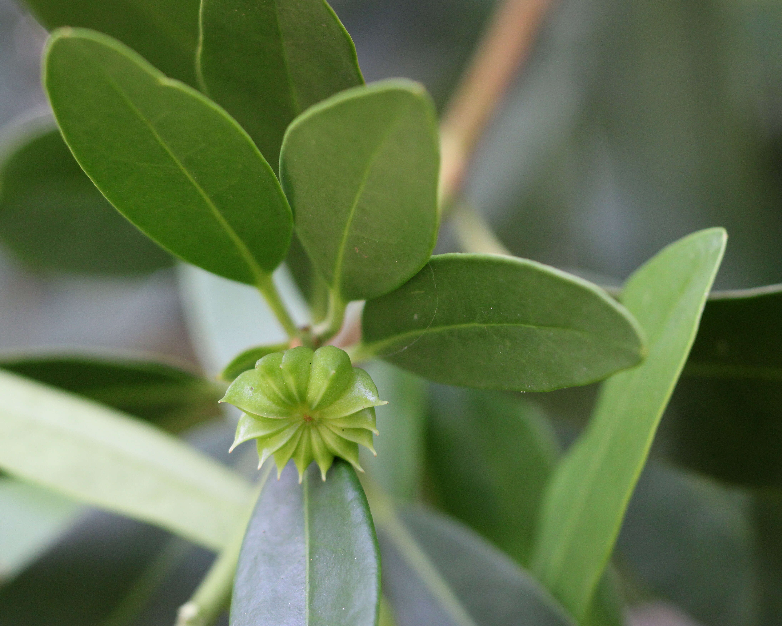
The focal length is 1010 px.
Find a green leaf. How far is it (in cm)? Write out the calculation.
Location: (622, 422)
Edges: (554, 592), (701, 232)
Apparent size = sqrt((701 - 554)^2 + (592 - 232)^2) = 389 px
Real size ≈ 6.4 cm
Depth = focal length * real size / apparent size = 1010 * 6.4 / 389 = 16.6 cm
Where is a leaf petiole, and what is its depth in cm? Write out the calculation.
Location: (277, 304)
Edges: (260, 275), (296, 336)
Apparent size = sqrt((296 - 260)^2 + (336 - 275)^2) = 71 px
Real size ≈ 1.2 cm
Depth = focal length * real size / apparent size = 1010 * 1.2 / 71 = 17.1 cm
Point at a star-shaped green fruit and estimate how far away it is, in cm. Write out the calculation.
Location: (305, 407)
Edges: (220, 401), (374, 413)
Apparent size = sqrt((374 - 220)^2 + (413 - 401)^2) = 154 px
Real size ≈ 2.2 cm
Depth = focal length * real size / apparent size = 1010 * 2.2 / 154 = 14.4 cm
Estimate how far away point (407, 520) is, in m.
0.215
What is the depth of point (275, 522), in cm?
15.5
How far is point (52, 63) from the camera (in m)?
0.128
